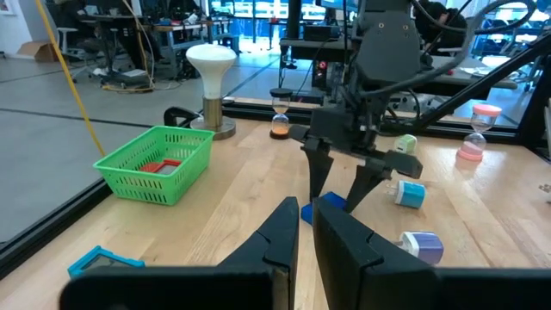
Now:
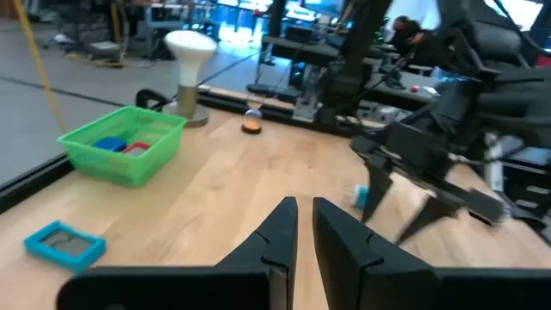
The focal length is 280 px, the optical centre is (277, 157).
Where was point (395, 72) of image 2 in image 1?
[426, 58]
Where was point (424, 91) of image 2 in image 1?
[460, 73]
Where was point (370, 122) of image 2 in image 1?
[403, 113]
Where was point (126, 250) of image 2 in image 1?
hidden
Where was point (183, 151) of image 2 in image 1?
[214, 164]
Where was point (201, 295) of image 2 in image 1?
on the gripper
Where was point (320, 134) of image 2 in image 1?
hidden
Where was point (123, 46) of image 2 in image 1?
[151, 72]
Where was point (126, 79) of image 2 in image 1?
[156, 102]
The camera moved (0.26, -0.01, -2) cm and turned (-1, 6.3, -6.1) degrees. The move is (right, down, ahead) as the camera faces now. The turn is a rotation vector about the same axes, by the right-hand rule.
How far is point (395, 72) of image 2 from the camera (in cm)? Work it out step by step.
In image 1: (426, 58)
Lens distortion: small
Corrected for the turn = (426, 58) rotated by (1, -6.3, 6.1) degrees = (399, 72)
Parallax in x = 399 − 395 = 4 px, too small to triangulate
Depth ≈ 110.1 cm
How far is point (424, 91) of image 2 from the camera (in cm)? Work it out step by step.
In image 1: (460, 73)
Lens distortion: small
Corrected for the turn = (460, 73) rotated by (1, -6.3, 6.1) degrees = (427, 90)
Parallax in x = 427 − 424 = 3 px, too small to triangulate
Depth ≈ 99.3 cm
